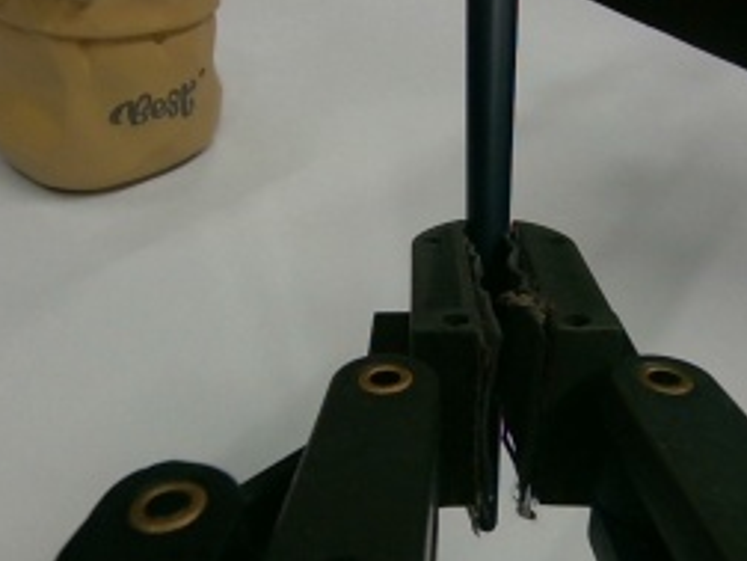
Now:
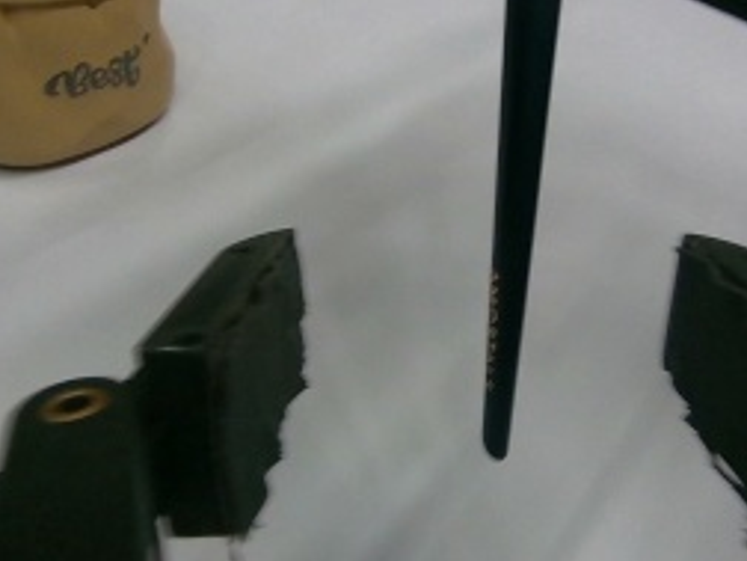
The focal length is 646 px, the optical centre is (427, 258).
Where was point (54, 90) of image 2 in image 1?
[118, 119]
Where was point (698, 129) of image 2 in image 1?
[709, 166]
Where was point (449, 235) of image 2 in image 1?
hidden
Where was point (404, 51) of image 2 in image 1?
[431, 90]
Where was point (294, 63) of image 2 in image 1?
[329, 99]
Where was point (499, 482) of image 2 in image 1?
hidden
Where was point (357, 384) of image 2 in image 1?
hidden
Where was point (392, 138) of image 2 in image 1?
[424, 170]
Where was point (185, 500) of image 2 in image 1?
on the gripper
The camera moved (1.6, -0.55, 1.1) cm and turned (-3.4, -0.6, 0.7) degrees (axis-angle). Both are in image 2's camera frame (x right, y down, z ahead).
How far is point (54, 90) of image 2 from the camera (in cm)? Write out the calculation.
In image 1: (118, 119)
Lens distortion: small
Without the rotation = (118, 119) rotated by (3.4, 0.6, -0.7) degrees = (120, 83)
Parallax in x = 120 - 54 = 66 px
Pixels from centre = 120 - 427 = -307 px
Depth = (focal length × move right - pixels from centre × move ahead) / parallax = (646 × 1.6 - (-307) × 1.1) / 66 = (1033.6 - (-337.7)) / 66 = 1371.3 / 66 = 20.8 cm
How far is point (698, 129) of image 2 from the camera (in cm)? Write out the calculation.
In image 1: (709, 166)
Lens distortion: small
Without the rotation = (709, 166) rotated by (3.4, 0.6, -0.7) degrees = (719, 122)
Parallax in x = 719 - 698 = 21 px
Pixels from centre = 719 - 427 = 292 px
Depth = (focal length × move right - pixels from centre × move ahead) / parallax = (646 × 1.6 - 292 × 1.1) / 21 = (1033.6 - 321.2) / 21 = 712.4 / 21 = 33.9 cm
